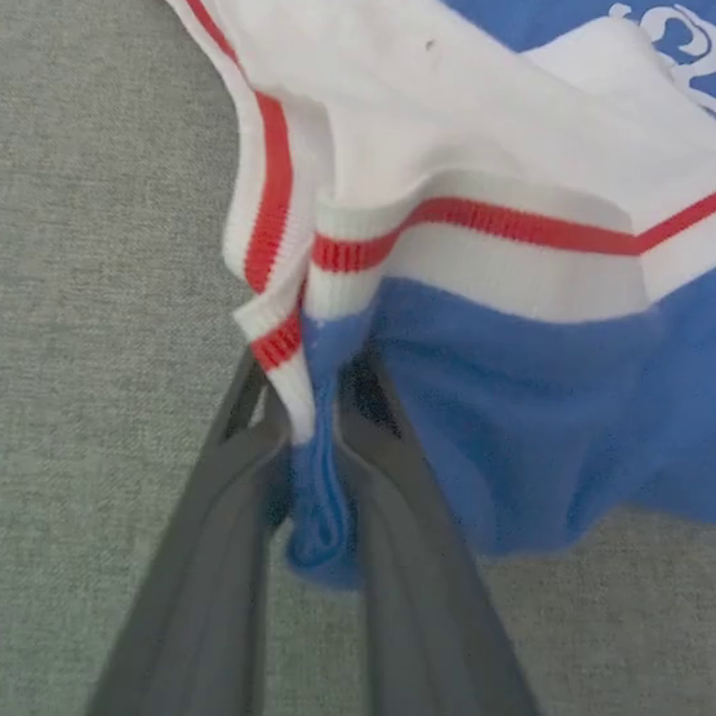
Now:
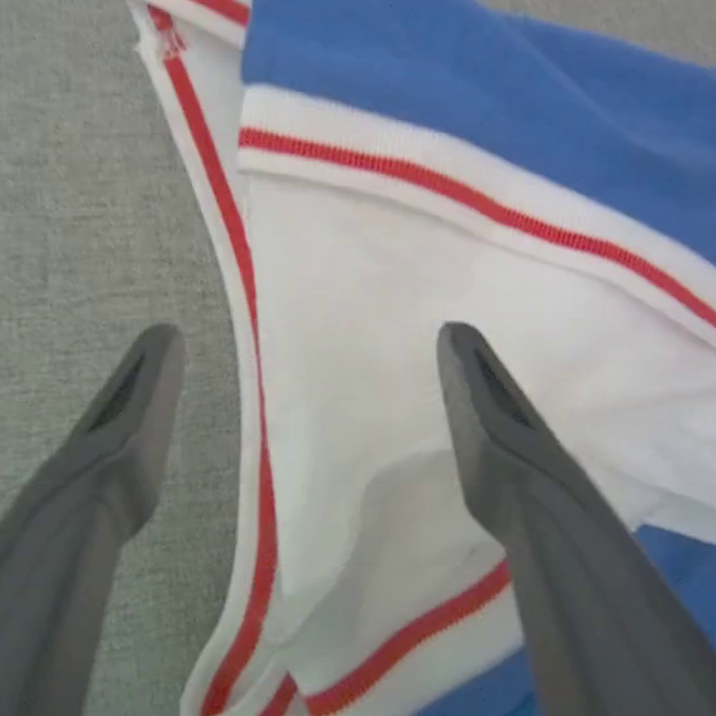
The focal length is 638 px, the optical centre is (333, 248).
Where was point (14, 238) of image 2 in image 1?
[106, 481]
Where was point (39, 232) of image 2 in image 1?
[134, 477]
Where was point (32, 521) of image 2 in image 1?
on the gripper
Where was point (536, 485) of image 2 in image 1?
on the gripper
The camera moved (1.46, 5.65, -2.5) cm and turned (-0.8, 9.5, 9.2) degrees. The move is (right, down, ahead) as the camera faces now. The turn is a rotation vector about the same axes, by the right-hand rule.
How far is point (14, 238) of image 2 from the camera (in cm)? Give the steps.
Same point in image 1: (106, 481)
Lens distortion: small
Corrected for the turn = (106, 481) rotated by (0.8, -9.5, -9.2) degrees = (24, 532)
Disparity in y = 532 - 238 = 294 px
Pixels from centre = 532 - 248 = 284 px
Depth = (focal length * move down - pixels from centre * move ahead) / disparity = (638 * 5.65 - 284 * (-2.5)) / 294 = (3604.7 - (-710)) / 294 = 4314.7 / 294 = 14.7 cm
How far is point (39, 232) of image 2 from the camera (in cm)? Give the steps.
Same point in image 1: (134, 477)
Lens distortion: small
Corrected for the turn = (134, 477) rotated by (0.8, -9.5, -9.2) degrees = (55, 521)
Disparity in y = 521 - 232 = 289 px
Pixels from centre = 521 - 248 = 273 px
Depth = (focal length * move down - pixels from centre * move ahead) / disparity = (638 * 5.65 - 273 * (-2.5)) / 289 = (3604.7 - (-682.5)) / 289 = 4287.2 / 289 = 14.8 cm
